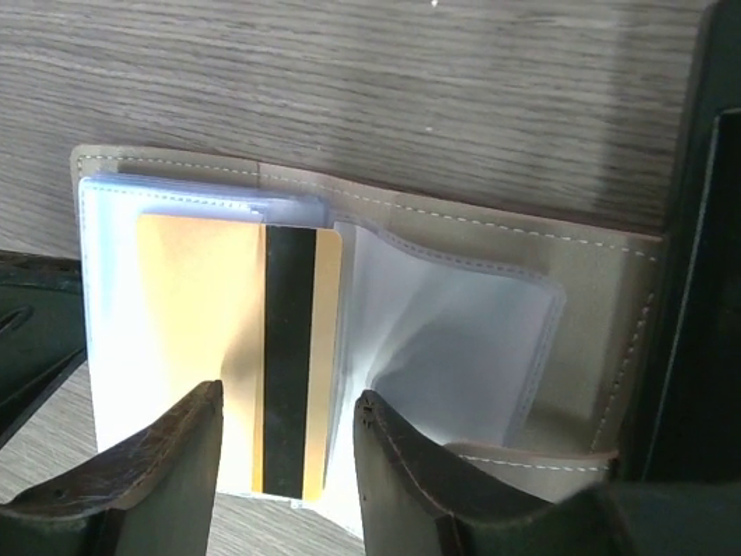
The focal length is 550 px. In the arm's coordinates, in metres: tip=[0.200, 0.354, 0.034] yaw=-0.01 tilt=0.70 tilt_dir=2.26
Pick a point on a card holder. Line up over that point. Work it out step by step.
Card holder: pixel (527, 404)
Where the gripper would land: (286, 399)
Offset right in the picture ≈ 0.060 m
Offset up in the picture ≈ 0.009 m
Picture right, in the arm's axes = (cos(yaw), sin(yaw)) = (cos(-0.01), sin(-0.01)) = (1.000, -0.010)
Picture up, in the arm's axes = (-sin(yaw), cos(yaw)) = (0.010, 1.000)
Move = offset right · picture right + offset up · picture up = 0.060 · (1.000, -0.010) + 0.009 · (0.010, 1.000) = (0.060, 0.008) m
Target = tip + move = (0.200, 0.354) + (0.060, 0.008) = (0.260, 0.362) m
Distance to move = √(0.060² + 0.008²) = 0.061 m
Already lined up (within 0.02 m)? 0.061 ≥ 0.02, so no
